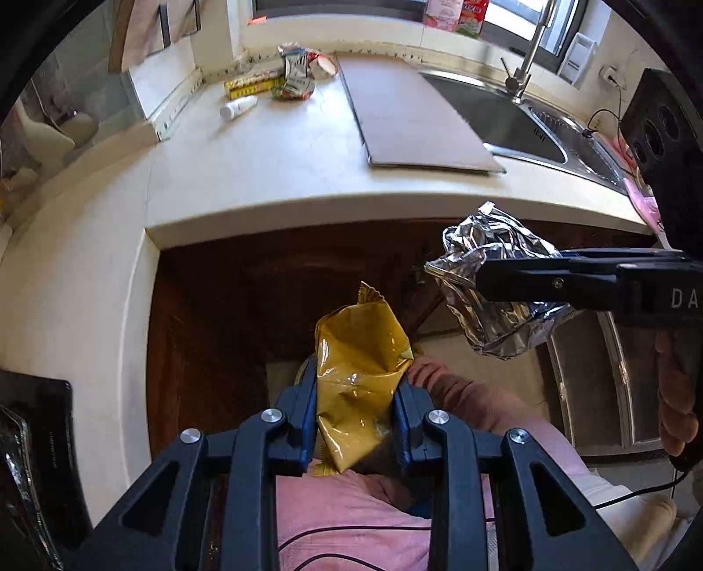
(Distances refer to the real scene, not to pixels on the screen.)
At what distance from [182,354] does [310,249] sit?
21.8 centimetres

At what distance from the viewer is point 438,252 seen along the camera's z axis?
342 millimetres

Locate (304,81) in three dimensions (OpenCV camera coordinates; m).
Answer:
(-0.070, -0.334, 0.316)

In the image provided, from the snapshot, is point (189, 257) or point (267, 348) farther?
point (267, 348)

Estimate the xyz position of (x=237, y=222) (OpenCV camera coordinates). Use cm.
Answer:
(-10.7, -7.2, 23.5)

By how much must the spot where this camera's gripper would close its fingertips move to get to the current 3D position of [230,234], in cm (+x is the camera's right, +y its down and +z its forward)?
(-11.8, -9.7, 11.6)

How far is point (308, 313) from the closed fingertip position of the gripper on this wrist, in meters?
0.379

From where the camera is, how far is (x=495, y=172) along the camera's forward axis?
0.893ft

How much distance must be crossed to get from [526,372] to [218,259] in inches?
44.68

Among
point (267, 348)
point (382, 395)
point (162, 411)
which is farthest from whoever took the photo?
point (267, 348)

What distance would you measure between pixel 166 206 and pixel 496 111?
2.553ft

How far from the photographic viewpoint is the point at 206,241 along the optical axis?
0.863ft

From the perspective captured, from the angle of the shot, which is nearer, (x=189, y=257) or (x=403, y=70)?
(x=189, y=257)

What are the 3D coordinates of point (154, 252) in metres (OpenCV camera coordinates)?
(-0.202, -0.047, 0.226)

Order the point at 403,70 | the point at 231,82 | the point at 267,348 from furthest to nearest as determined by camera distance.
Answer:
the point at 267,348
the point at 403,70
the point at 231,82

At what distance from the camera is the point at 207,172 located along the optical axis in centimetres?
24.2

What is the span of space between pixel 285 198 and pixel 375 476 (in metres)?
0.565

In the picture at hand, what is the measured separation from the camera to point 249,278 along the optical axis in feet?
1.170

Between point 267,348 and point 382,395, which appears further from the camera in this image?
point 267,348

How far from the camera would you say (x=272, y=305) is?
1.467ft

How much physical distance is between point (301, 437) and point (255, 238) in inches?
9.64

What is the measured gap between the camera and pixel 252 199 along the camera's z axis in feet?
0.740

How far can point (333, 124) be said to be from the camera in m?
0.288

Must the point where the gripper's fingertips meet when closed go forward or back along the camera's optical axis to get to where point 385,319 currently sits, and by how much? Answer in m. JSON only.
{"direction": "back", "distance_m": 0.022}

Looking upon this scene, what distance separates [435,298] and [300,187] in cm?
38.6

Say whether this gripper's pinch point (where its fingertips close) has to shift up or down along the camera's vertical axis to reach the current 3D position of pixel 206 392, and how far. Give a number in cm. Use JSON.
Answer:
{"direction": "down", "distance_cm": 11.2}

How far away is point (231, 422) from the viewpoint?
445 millimetres
